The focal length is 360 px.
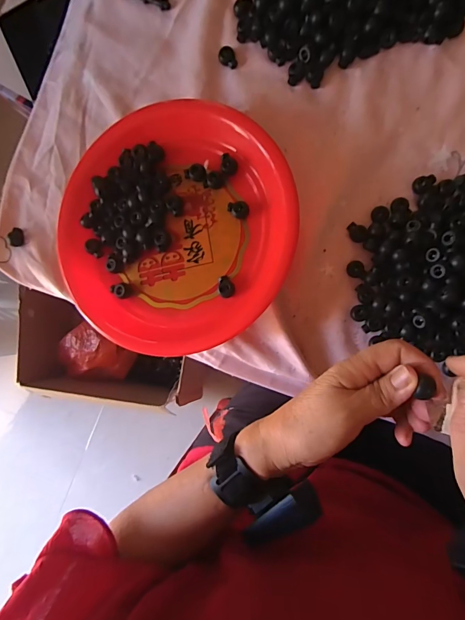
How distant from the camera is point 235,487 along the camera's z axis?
0.281 meters

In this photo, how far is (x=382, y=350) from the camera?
10.34 inches

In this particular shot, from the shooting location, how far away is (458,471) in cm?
22.5

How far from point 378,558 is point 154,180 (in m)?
0.421

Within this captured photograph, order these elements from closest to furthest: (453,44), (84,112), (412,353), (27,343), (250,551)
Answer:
(412,353) → (250,551) → (453,44) → (84,112) → (27,343)

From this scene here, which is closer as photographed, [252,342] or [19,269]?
[252,342]

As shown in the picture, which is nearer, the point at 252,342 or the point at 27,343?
the point at 252,342

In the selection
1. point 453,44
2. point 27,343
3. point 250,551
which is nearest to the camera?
point 250,551

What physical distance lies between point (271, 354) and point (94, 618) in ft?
0.857

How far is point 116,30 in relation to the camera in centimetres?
42.6

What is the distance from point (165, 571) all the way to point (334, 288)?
30.7 centimetres

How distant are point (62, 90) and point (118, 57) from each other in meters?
0.077

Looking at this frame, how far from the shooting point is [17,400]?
1911 mm

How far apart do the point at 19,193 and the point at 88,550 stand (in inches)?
15.25

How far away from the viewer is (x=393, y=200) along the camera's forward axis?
380 millimetres

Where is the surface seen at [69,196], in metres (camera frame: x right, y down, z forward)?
(-0.180, -0.125, 0.413)

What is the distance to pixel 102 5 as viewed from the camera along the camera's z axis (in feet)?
1.405

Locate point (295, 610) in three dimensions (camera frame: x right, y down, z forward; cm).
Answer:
(4.6, 22.2, 25.6)

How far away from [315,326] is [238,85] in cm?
27.7

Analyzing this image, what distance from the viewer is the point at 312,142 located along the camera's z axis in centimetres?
39.6

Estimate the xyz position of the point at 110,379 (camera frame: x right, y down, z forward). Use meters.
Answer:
(-0.298, 0.171, 0.886)

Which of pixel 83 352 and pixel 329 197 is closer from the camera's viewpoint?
pixel 329 197

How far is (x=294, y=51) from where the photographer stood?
39.5 cm
